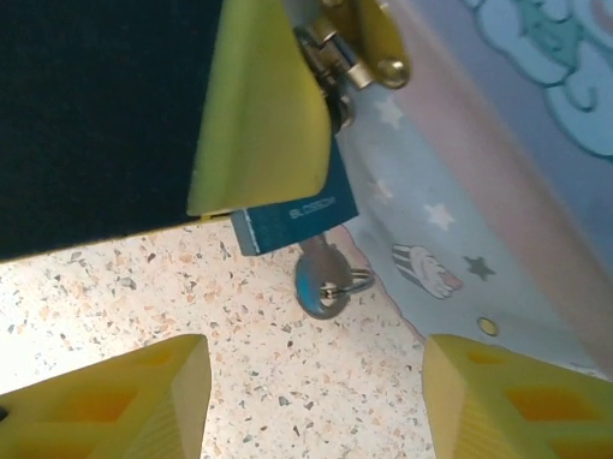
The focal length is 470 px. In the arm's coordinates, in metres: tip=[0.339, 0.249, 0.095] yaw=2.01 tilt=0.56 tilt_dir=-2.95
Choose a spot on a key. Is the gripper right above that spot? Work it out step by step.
Key: at (320, 286)
Going straight down, the gripper lands at: (281, 293)
Error right in the image ≈ -0.001 m
Error up in the image ≈ 0.015 m
Image right, in the arm's axes = (cos(yaw), sin(yaw)) = (cos(2.01), sin(2.01)) = (-0.425, 0.905)
Image up, in the arm's axes = (-sin(yaw), cos(yaw)) = (-0.905, -0.425)
Move = error right × image right + error up × image up = -0.001 × (-0.425, 0.905) + 0.015 × (-0.905, -0.425) = (-0.013, -0.007) m
Target = tip + move = (0.339, 0.249) + (-0.013, -0.007) = (0.326, 0.242) m
Length of the move = √((-0.013)² + (-0.007)²) = 0.015 m
Lined up (within 0.02 m)? 0.015 < 0.02, so yes
